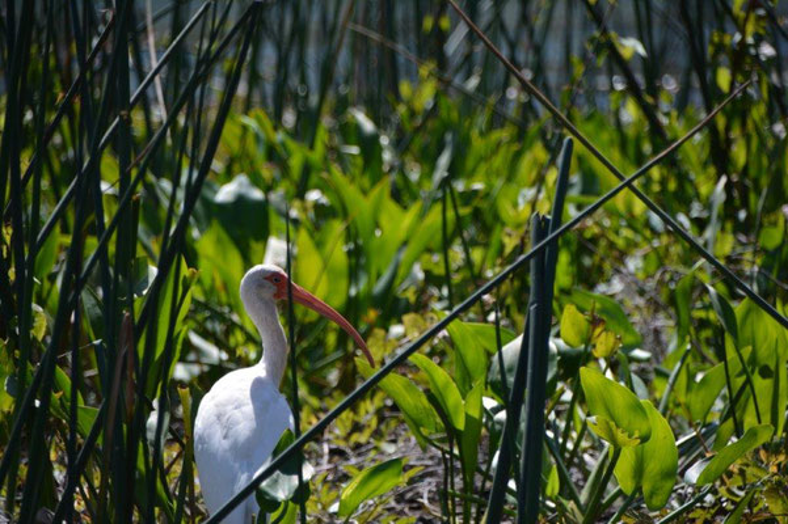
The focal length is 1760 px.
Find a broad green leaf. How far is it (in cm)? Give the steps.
Location: (650, 463)
Edges: (649, 508), (657, 410)
Size in the image = √((657 − 649)² + (508 − 410)²) = 98 px
Actual size ≈ 11.5 cm
Distance from the camera = focal length × actual size / size in the image = 1760 × 11.5 / 98 = 206.5 cm
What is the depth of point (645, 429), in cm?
199.5
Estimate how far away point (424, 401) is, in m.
2.155
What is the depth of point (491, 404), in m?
2.226
